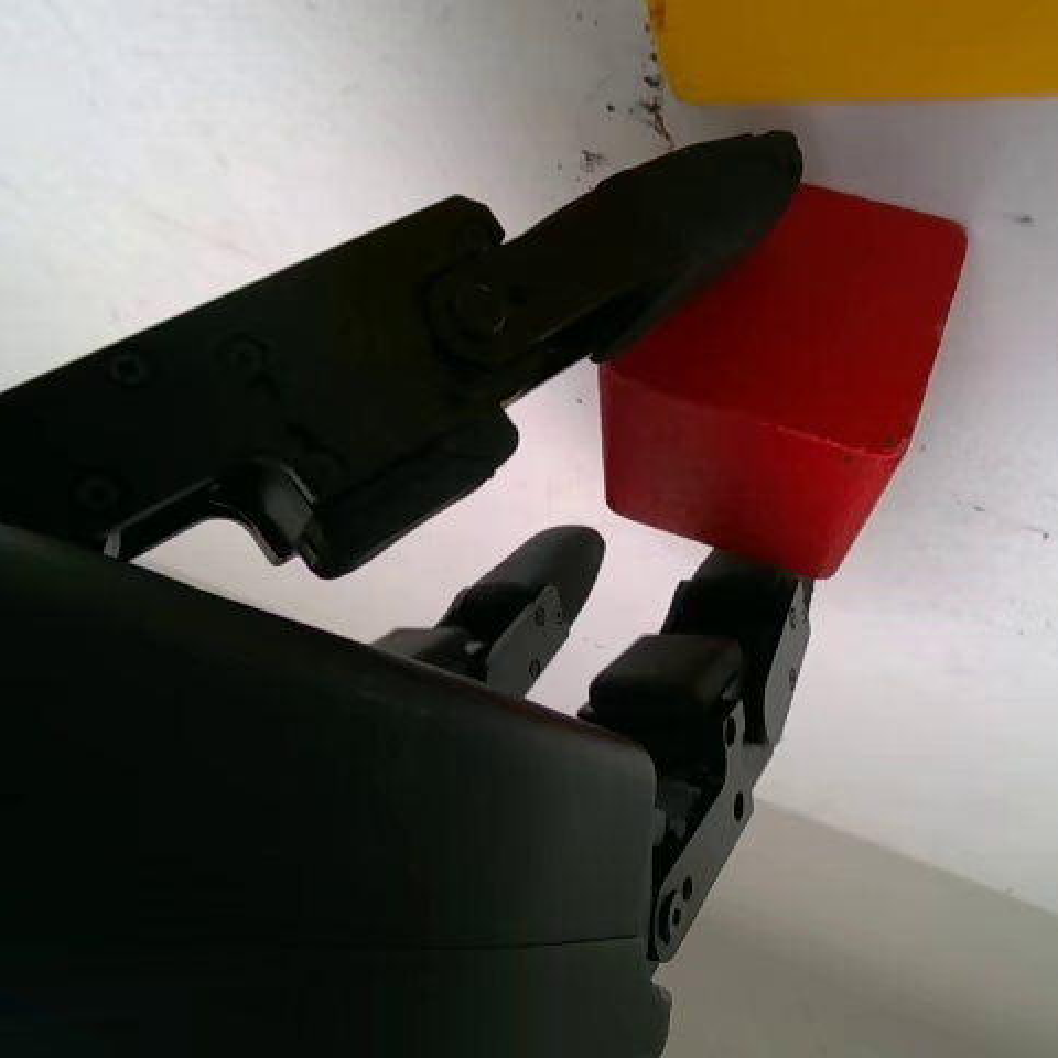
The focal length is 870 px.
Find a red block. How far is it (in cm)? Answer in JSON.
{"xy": [792, 375], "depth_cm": 12.2}
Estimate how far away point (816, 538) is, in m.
0.14
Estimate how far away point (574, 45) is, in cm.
13.7
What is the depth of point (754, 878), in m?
0.76
